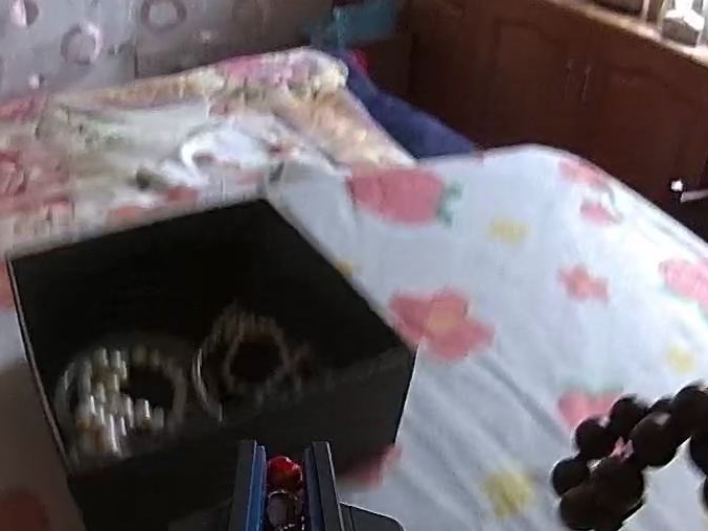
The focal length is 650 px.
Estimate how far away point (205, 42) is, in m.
2.057
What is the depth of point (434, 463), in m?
0.255
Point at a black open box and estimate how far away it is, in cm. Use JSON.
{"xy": [245, 418], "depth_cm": 20.1}
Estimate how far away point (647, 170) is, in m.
1.289
